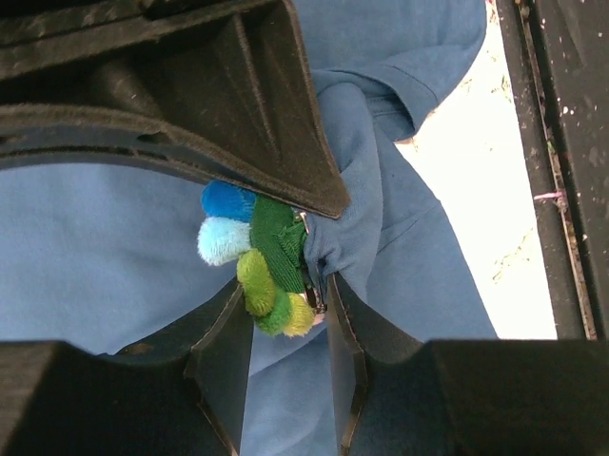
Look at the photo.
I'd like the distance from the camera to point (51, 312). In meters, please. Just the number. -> 0.232
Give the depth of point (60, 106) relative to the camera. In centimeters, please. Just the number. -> 7.6
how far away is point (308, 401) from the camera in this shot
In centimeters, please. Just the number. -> 19.9
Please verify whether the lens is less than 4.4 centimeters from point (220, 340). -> no
